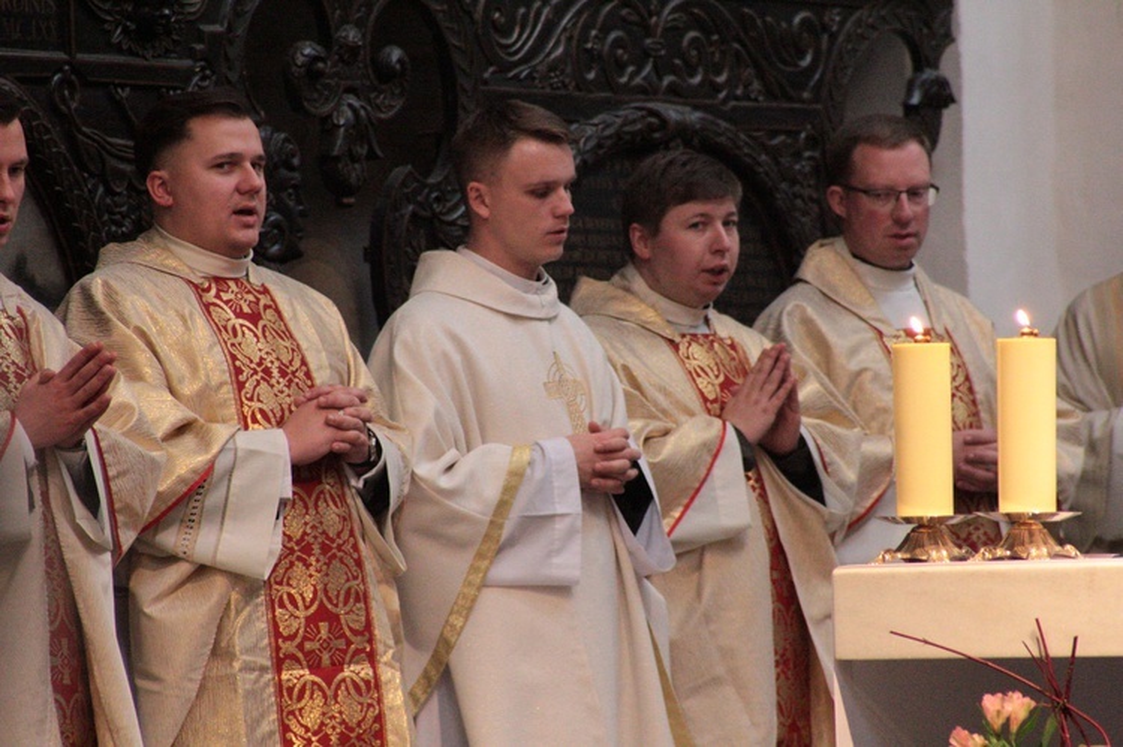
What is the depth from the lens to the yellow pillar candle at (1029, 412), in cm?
527.3
